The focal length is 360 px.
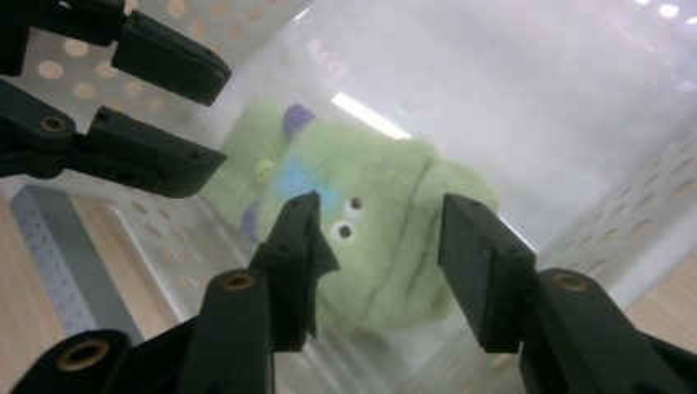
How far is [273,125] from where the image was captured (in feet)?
0.512

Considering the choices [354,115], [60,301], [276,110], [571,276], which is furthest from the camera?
[354,115]

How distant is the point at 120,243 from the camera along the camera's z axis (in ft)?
0.678

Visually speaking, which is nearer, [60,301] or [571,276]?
[571,276]

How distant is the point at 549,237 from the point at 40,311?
279 millimetres

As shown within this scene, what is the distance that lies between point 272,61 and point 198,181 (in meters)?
0.121

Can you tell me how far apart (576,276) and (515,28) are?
16.4cm

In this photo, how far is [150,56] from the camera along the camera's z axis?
138 mm

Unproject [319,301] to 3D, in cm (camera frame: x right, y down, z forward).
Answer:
(-1.1, 3.9, 13.4)

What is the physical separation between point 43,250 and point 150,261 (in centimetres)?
3.7

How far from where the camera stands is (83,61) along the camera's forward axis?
162 mm

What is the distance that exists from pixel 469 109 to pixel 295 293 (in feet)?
0.483

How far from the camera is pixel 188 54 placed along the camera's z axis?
5.55 inches

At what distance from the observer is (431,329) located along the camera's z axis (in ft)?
0.516

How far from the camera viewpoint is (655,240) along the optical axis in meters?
0.080

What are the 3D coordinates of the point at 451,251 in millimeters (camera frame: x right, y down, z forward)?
(28, 15, 96)

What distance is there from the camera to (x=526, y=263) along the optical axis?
0.070m

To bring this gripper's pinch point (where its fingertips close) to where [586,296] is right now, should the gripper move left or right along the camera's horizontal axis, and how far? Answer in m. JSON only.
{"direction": "right", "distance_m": 0.033}

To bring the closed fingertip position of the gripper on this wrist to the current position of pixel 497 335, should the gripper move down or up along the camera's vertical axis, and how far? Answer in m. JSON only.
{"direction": "down", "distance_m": 0.023}

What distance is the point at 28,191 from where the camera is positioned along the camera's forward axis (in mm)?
122

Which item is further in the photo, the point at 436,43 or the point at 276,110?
the point at 436,43

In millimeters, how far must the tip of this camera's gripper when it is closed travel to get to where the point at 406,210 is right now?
19

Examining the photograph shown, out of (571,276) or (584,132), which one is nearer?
(571,276)

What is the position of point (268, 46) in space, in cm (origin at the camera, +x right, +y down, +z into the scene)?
(-4.9, -9.3, 22.0)

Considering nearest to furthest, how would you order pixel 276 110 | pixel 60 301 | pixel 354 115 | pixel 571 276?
pixel 571 276
pixel 60 301
pixel 276 110
pixel 354 115

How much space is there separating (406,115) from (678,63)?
0.411 feet

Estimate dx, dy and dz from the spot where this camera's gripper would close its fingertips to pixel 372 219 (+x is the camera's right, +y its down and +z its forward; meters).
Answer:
(0.000, 0.002, 0.022)
